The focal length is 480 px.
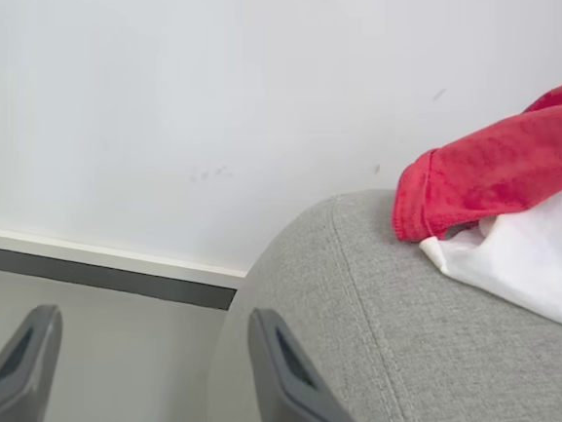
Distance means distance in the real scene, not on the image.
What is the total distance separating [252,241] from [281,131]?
0.15 m

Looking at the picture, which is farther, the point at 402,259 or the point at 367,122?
the point at 367,122

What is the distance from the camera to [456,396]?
196mm

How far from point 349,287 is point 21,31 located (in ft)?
1.47

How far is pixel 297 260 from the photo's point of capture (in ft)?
1.03

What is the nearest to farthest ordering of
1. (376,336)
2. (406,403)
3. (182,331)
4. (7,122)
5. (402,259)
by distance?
(406,403), (376,336), (402,259), (7,122), (182,331)

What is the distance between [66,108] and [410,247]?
427 mm

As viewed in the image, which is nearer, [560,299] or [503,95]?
[560,299]

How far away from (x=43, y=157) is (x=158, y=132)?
150 millimetres

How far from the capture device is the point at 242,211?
626mm

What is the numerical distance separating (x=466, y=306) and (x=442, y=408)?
61 mm

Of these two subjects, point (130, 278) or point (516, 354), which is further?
point (130, 278)

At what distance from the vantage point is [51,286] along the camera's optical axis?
625mm

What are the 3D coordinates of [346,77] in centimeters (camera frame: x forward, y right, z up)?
(56.2, 6.2, 13.9)

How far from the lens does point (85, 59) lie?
0.51 meters

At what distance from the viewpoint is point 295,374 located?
0.09 meters

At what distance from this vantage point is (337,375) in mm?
223

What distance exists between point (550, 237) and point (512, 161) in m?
0.05

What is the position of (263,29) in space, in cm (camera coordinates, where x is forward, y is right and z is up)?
(52.6, -2.3, 18.3)

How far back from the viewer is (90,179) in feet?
1.90

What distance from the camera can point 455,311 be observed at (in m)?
0.24

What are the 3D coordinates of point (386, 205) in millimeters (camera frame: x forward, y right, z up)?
(332, 64, 2)

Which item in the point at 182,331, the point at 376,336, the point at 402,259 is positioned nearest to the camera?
the point at 376,336
